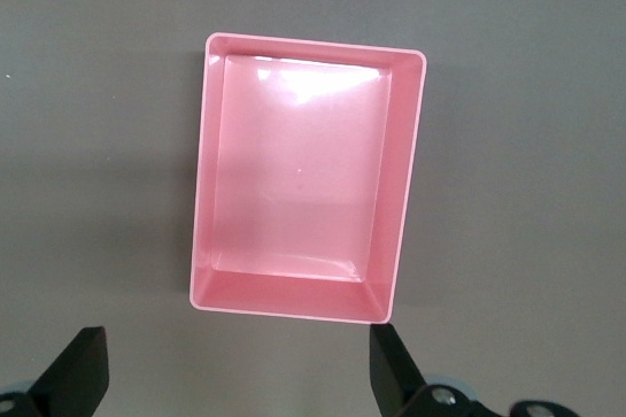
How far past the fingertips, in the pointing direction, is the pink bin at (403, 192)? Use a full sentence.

For the fingertips to be even with the pink bin at (403, 192), the arm must advance 0.353 meters.

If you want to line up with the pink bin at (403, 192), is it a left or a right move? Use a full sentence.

Aligning the TCP with the pink bin at (403, 192) requires a shift to the right.

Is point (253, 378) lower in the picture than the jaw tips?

Yes.

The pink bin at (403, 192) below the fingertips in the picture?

No.

